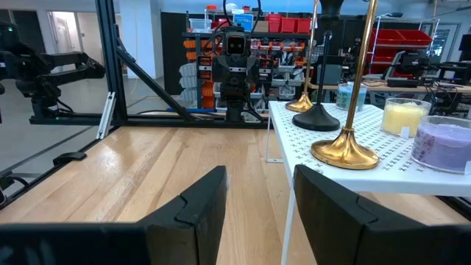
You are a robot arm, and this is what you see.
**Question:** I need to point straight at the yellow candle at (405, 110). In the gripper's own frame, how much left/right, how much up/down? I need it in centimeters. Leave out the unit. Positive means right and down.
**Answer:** (20.9, 2.4)

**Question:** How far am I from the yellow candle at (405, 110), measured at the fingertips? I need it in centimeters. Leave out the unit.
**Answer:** 29.3

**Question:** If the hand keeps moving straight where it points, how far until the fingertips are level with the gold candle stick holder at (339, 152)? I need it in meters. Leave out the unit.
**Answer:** 0.122

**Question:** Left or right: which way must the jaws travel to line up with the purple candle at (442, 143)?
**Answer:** right

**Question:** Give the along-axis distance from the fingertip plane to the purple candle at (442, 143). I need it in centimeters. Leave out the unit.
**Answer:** 10.7

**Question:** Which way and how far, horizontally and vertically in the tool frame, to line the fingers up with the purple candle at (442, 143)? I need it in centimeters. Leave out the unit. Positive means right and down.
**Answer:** (18.0, 2.9)

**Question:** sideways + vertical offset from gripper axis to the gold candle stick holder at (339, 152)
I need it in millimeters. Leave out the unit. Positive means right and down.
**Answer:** (93, 45)

